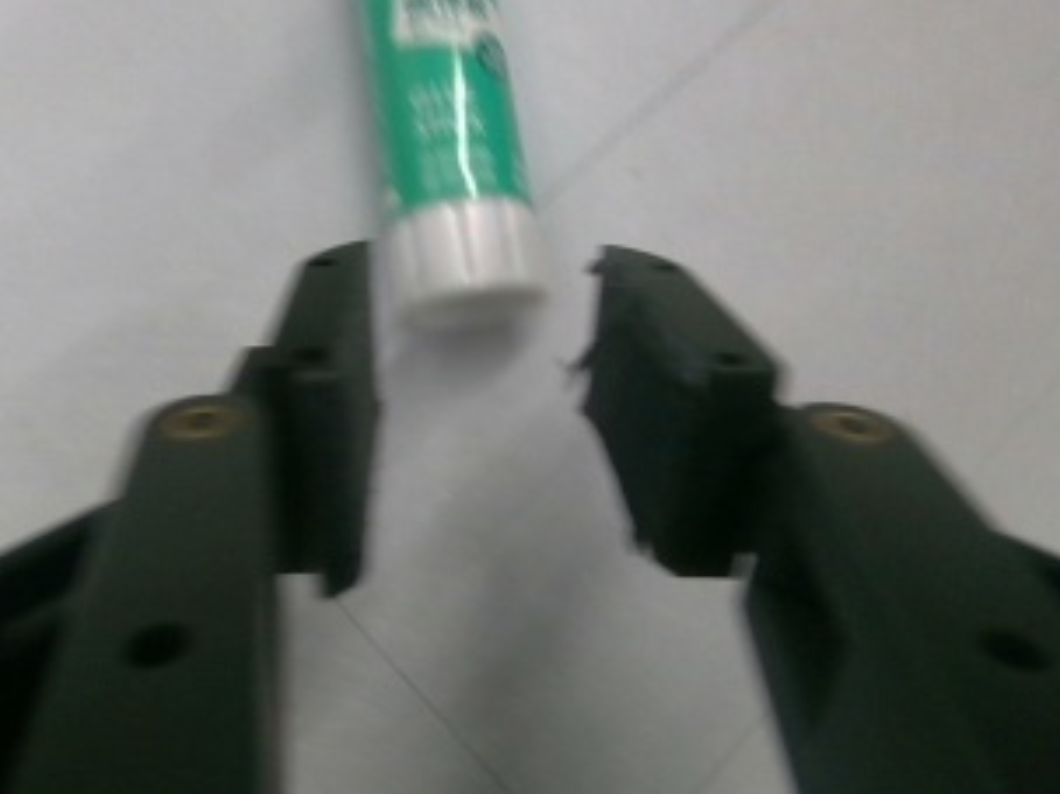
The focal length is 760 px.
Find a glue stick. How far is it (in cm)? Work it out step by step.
Location: (463, 246)
Endpoints: (382, 147), (518, 137)
Size in the image = √((518 - 382)² + (147 - 137)²) = 136 px
True size ≈ 2.2 cm
Distance = focal length × true size / size in the image = 760 × 2.2 / 136 = 12.3 cm
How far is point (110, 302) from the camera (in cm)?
13.3
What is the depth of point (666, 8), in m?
0.15
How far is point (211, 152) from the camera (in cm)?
14.0
